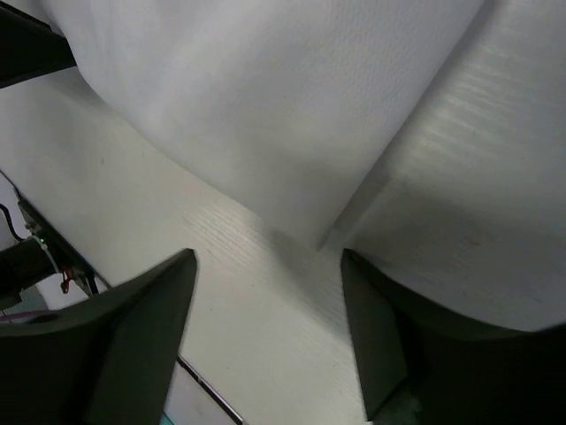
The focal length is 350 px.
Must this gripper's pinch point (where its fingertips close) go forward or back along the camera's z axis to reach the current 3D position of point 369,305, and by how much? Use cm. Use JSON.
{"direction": "back", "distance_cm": 4.9}

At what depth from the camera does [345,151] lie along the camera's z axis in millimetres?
124

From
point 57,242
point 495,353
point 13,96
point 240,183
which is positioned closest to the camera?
point 495,353

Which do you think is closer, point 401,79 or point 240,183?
point 401,79

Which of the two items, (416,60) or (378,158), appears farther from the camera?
(378,158)

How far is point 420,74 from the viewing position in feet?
0.32

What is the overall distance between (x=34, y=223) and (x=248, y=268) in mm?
469

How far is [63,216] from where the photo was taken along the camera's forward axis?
429 millimetres

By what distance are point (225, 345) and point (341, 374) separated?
0.12 m

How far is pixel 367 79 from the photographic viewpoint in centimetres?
10.8

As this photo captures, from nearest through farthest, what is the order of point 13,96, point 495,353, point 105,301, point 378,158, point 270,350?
1. point 495,353
2. point 105,301
3. point 378,158
4. point 270,350
5. point 13,96

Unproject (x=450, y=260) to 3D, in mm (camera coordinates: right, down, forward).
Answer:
(57, 15, 118)

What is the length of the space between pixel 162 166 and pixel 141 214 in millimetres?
71

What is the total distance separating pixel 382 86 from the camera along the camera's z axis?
10.6cm

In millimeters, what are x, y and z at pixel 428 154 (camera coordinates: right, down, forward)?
(45, -20, 107)

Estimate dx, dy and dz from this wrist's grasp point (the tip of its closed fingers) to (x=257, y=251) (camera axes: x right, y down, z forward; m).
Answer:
(-0.008, 0.001, 0.039)

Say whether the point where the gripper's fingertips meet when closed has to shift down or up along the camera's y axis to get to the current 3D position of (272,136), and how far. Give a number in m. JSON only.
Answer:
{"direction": "up", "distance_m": 0.049}

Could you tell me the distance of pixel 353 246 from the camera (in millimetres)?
143

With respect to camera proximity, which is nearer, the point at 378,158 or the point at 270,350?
the point at 378,158

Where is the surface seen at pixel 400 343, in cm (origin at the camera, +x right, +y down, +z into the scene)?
(2.6, 2.7, 7.5)

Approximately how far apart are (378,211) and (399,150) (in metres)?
0.03

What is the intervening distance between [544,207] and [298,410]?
0.22 metres

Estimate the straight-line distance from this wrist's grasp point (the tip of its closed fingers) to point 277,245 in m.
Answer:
0.03

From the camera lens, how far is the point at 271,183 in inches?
6.05

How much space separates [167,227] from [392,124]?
185mm

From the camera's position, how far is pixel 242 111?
14.3 cm

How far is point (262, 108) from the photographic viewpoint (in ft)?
0.45
